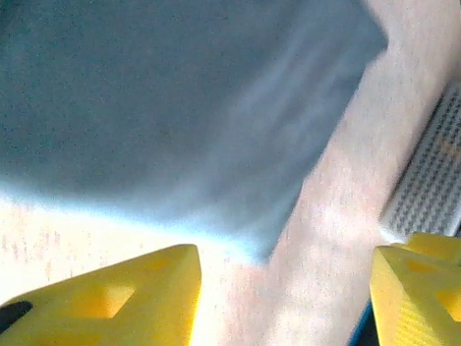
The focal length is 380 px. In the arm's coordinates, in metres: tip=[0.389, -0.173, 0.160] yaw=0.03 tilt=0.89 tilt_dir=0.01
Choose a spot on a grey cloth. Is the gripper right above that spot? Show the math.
Grey cloth: at (172, 56)
Where the gripper would land: (60, 116)
Gap right in the image ~ 0.058 m
Gap up in the image ~ 0.013 m
Image right, in the arm's axes = (cos(yaw), sin(yaw)) = (cos(0.03), sin(0.03)) = (1.000, 0.030)
Image up, in the arm's axes = (-sin(yaw), cos(yaw)) = (-0.030, 1.000)
Move = gap right * image right + gap up * image up = 0.058 * (1.000, 0.030) + 0.013 * (-0.030, 1.000) = (0.058, 0.015) m
Goal = tip + move = (0.389, -0.173) + (0.058, 0.015) = (0.447, -0.158) m
Length of the move = sqrt(0.058**2 + 0.015**2) = 0.060 m
Lined up (within 0.02 m)? 0.060 >= 0.02, so no
